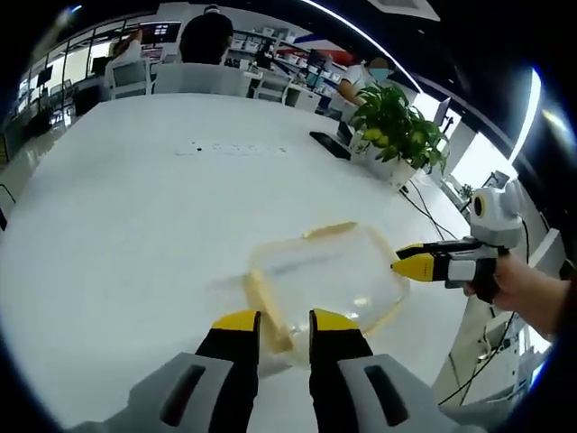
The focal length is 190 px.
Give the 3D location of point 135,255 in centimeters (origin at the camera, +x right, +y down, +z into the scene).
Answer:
(-17.1, 3.6, 16.6)

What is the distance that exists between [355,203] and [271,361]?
0.355 meters

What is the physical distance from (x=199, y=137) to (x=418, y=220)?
2.196 feet

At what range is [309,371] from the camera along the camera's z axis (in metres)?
0.152

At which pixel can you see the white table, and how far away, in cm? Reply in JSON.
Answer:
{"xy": [134, 208], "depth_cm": 20.2}

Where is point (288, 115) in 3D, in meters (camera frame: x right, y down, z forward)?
(0.011, -0.469, 0.737)

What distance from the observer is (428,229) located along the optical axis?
50.0 centimetres

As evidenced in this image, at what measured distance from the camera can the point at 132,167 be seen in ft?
0.806

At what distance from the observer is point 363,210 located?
400 mm

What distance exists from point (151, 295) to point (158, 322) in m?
0.029

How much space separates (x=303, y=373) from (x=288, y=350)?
0.032 m

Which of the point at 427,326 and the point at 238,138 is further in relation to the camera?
the point at 238,138

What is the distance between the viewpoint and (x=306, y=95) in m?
2.552

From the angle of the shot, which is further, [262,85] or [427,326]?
[262,85]

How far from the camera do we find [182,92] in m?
0.636

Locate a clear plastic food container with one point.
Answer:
[329, 271]

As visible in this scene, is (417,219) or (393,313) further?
(417,219)

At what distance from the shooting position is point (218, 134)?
0.411 meters

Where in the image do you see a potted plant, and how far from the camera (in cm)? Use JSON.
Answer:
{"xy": [391, 113], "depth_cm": 44.8}

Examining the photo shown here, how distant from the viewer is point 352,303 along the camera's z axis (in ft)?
0.741
